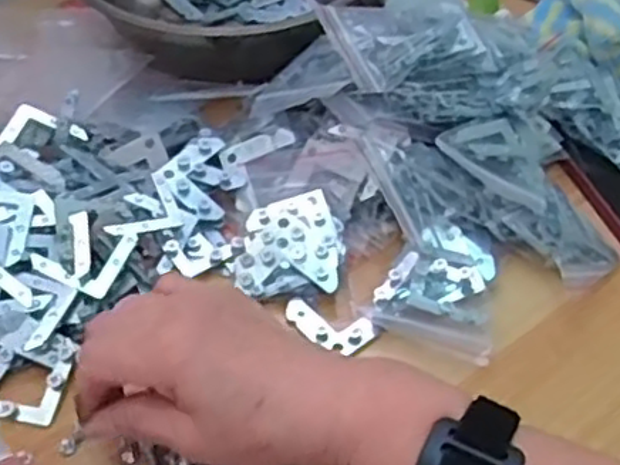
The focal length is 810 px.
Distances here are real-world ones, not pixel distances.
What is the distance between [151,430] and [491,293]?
19.3cm

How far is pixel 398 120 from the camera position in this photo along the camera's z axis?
0.469 m

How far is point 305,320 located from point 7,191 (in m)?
0.173

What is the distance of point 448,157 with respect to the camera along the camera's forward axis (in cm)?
44.5

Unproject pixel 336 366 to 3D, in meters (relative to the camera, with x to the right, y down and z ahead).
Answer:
(0.011, 0.054, 0.327)

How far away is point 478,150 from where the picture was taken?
45.6 cm

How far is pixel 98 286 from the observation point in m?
0.420

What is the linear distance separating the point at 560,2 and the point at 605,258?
247 mm

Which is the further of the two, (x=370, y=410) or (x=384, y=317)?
(x=384, y=317)

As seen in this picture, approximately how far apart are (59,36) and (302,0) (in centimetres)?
18.3

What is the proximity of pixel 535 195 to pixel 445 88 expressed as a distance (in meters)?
0.083

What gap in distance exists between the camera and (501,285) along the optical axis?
1.412ft

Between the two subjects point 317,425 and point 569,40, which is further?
point 569,40

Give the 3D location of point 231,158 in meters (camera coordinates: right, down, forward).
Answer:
(-0.047, -0.044, 0.487)

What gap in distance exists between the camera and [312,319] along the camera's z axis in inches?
16.54

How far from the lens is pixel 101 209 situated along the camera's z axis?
449mm

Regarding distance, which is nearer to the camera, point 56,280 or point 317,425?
point 317,425

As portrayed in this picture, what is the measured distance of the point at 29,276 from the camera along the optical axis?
0.416 meters

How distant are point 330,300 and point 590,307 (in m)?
0.140

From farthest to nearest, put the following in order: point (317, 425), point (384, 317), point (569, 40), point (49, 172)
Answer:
point (569, 40), point (49, 172), point (384, 317), point (317, 425)

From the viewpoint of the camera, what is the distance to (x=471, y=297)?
1.378ft

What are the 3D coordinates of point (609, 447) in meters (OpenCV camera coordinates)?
(0.143, 0.103, 0.380)

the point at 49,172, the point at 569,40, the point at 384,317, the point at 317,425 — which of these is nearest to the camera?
the point at 317,425
